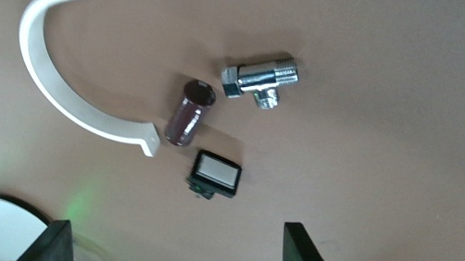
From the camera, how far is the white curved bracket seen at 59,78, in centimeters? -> The camera is 35.1 centimeters from the white curved bracket seen at 59,78.
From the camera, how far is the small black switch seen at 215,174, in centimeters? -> The camera is 36.2 centimeters from the small black switch seen at 215,174.
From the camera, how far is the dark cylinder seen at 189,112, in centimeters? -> The camera is 30.6 centimeters from the dark cylinder seen at 189,112.
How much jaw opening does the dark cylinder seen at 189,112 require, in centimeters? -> My estimate is 2.3 centimeters.
